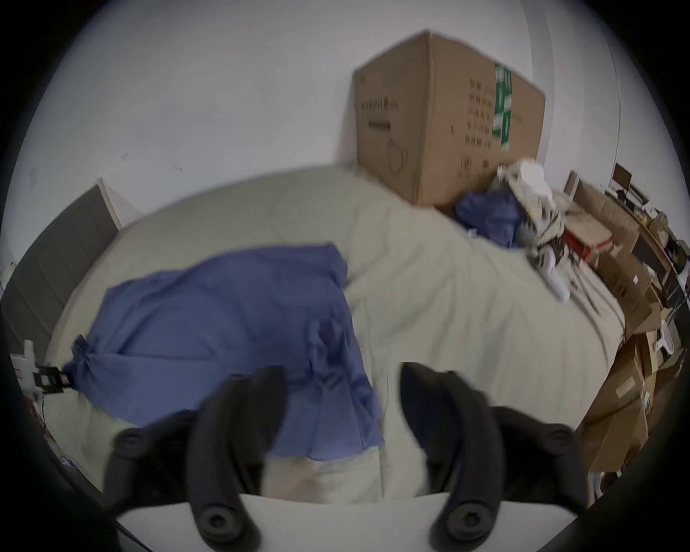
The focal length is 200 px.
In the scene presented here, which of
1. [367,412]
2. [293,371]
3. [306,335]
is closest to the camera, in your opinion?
[367,412]

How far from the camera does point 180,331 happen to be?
246 mm

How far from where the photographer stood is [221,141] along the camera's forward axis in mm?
715

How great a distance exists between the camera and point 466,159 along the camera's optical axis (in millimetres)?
434

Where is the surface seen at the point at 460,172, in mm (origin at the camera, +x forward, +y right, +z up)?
(461, 319, 290)

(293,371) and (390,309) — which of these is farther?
(390,309)

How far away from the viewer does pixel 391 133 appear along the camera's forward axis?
1.737ft

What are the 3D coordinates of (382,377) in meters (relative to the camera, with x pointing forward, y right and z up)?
(0.207, 0.042, -0.113)

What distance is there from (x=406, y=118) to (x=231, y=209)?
590mm

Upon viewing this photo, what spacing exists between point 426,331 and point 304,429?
187 millimetres

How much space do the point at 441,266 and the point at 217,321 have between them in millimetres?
376

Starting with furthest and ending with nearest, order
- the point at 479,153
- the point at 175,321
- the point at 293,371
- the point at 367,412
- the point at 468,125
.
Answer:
the point at 479,153, the point at 468,125, the point at 175,321, the point at 293,371, the point at 367,412

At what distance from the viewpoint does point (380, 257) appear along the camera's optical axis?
14.09 inches

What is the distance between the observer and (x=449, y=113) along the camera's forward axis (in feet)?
1.13

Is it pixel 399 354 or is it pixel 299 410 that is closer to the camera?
pixel 299 410

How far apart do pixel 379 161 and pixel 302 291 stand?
24.88 inches

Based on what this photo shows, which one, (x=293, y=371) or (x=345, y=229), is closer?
(x=293, y=371)

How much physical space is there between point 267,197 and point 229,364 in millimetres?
555

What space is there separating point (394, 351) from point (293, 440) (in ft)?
0.50

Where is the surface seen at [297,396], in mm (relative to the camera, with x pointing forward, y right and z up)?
(190, -51, -128)

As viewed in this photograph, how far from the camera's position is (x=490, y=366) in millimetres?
200

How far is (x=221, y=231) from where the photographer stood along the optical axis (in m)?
0.46

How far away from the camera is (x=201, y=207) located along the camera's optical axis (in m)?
0.64
